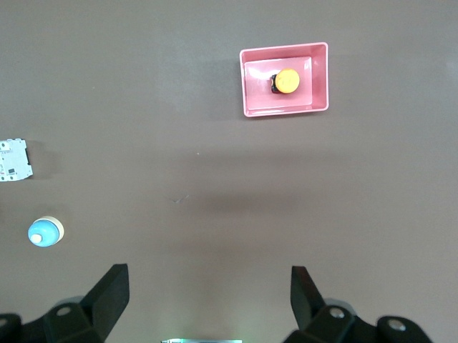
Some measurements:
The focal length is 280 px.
Along the approach direction, how far is the pink bin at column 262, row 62 past the fingertips in cm?
roughly 38.2 cm
does the gripper need to shift left to line up with the yellow button
(Y/N)
N
Across and up/down, how far is the pink bin from where the TCP is pointing in cm?
right 7.5 cm, up 22.4 cm
The yellow button - up or down from the tool axis in the wrist image?
up
how far in front of the tool tip is the yellow button, along the approach
Measure in cm.
roughly 30.7 cm
